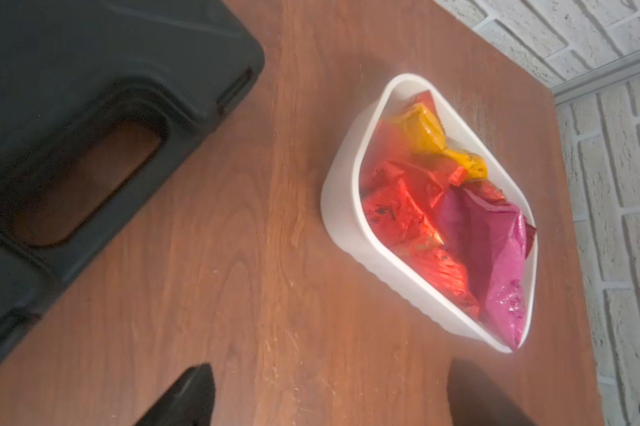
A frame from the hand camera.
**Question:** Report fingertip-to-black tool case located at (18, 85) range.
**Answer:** 16.8 centimetres

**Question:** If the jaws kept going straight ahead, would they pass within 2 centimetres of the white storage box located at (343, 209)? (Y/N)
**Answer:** N

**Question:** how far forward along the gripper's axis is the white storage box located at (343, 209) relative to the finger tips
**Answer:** 15.1 centimetres

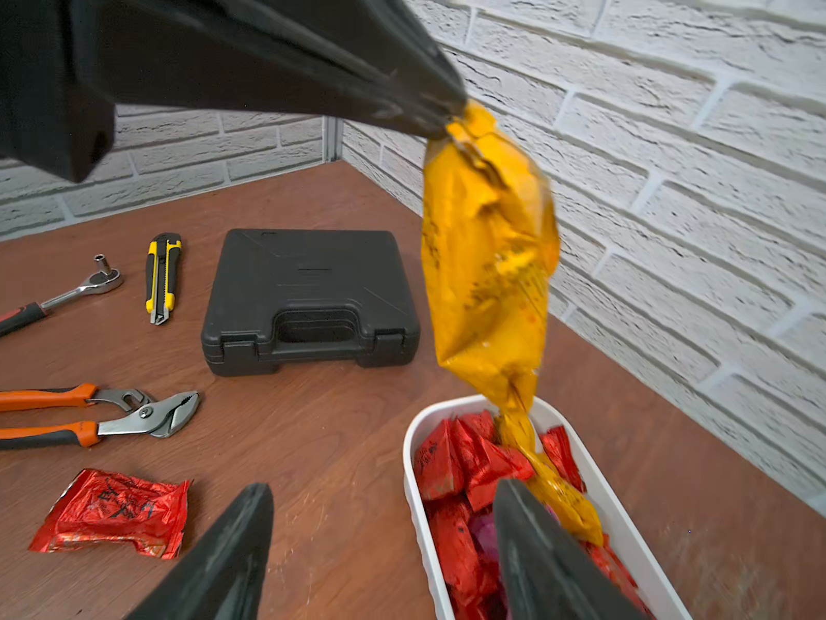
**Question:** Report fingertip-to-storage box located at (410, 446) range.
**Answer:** 21.1 centimetres

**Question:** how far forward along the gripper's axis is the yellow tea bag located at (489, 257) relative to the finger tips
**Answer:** 3.1 centimetres

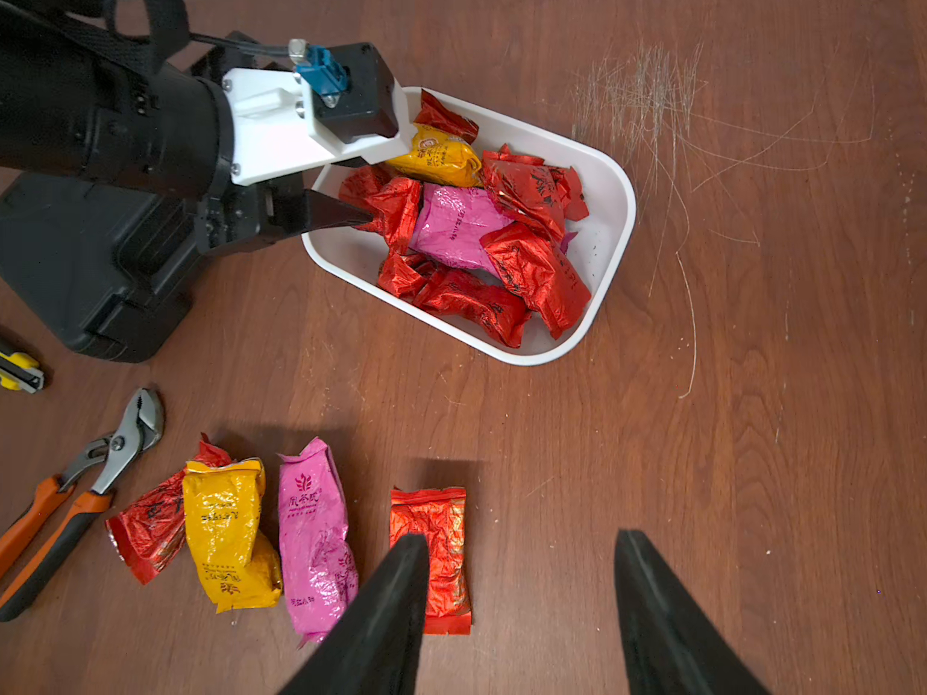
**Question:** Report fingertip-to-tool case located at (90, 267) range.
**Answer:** 43.7 centimetres

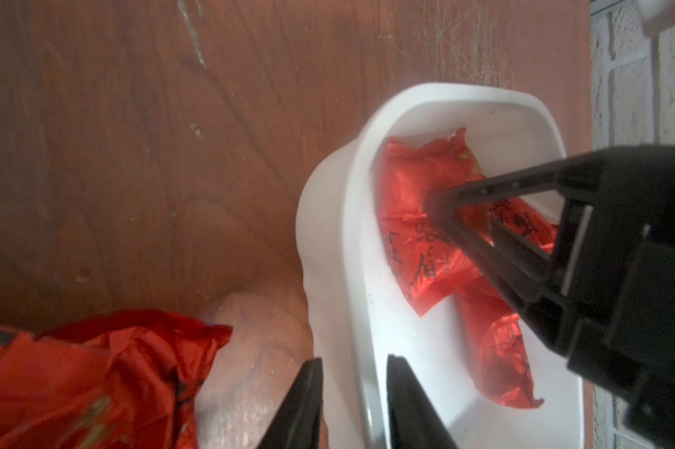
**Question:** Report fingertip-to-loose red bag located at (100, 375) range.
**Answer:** 7.5 centimetres

